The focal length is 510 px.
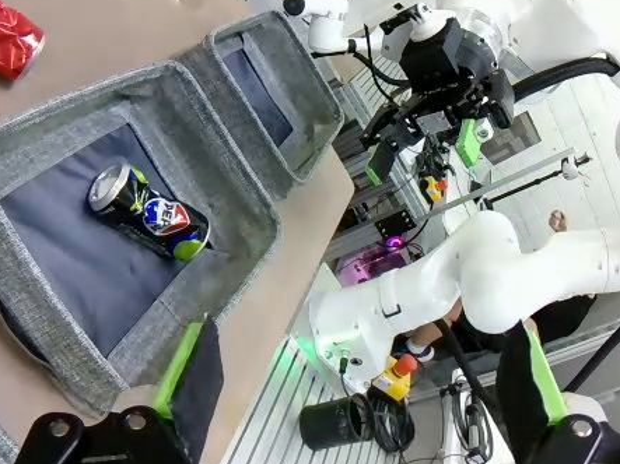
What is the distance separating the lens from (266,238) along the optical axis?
0.546 meters

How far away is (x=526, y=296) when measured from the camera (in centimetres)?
71.5

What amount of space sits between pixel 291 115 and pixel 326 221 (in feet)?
0.616

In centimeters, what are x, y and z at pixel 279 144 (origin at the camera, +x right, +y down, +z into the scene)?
(-4.8, -13.5, 78.5)

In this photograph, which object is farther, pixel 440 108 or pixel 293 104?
pixel 293 104

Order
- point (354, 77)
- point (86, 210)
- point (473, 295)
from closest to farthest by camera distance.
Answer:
point (86, 210), point (473, 295), point (354, 77)

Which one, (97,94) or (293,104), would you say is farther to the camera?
(293,104)

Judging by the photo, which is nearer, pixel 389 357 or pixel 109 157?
pixel 109 157

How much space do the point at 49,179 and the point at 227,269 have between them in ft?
0.704

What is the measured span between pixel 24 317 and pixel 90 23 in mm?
363

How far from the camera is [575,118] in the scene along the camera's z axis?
2.996 metres

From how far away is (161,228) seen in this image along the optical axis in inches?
17.74

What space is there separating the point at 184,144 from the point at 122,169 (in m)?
0.132

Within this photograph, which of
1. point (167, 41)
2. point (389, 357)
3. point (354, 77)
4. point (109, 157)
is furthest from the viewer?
point (354, 77)

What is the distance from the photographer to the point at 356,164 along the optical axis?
2002mm

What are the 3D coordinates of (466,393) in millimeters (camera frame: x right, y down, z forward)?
(384, 405, 1184)

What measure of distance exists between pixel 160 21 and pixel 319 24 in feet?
2.711

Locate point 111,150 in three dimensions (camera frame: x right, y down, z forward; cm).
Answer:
(-20.0, -8.0, 48.1)

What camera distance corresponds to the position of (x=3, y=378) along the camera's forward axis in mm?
311

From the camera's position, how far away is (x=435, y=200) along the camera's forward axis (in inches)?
82.90

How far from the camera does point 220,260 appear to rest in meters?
0.551

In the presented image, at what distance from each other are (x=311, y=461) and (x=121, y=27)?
2.325ft

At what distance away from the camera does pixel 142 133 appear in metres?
0.522
